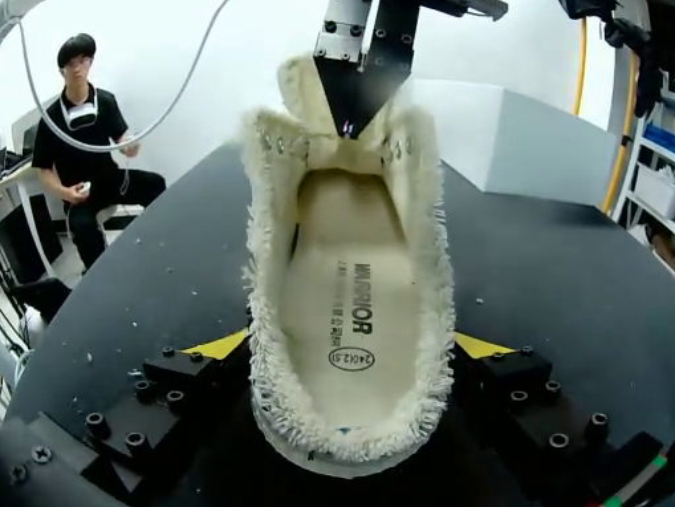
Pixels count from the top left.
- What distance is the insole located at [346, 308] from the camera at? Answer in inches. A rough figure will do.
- 5 in
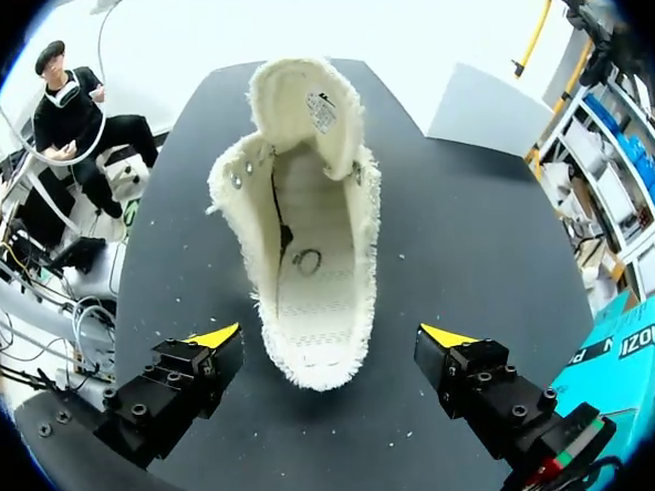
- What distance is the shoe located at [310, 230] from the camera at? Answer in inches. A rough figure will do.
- 8 in
